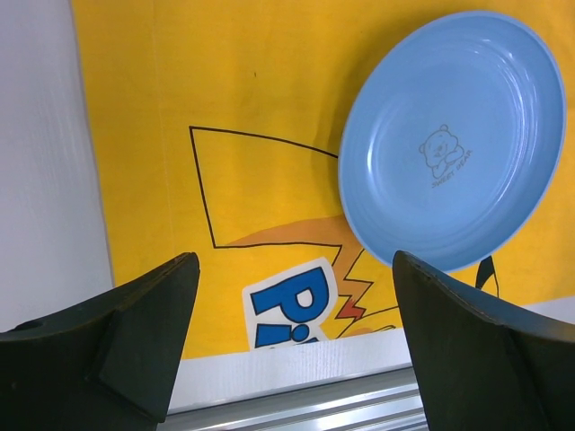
**Question:** Is the spot at (x=437, y=169) farther from the camera than the spot at (x=191, y=30), or is it the other way around?
**Answer:** the spot at (x=437, y=169)

**Question:** Is the spot at (x=176, y=351) farther from the camera than the spot at (x=369, y=38), or is it the other way around?
**Answer:** the spot at (x=369, y=38)

**Question:** Is the spot at (x=419, y=118) farther from the camera than the spot at (x=30, y=414), or is it the other way around?
**Answer:** the spot at (x=419, y=118)

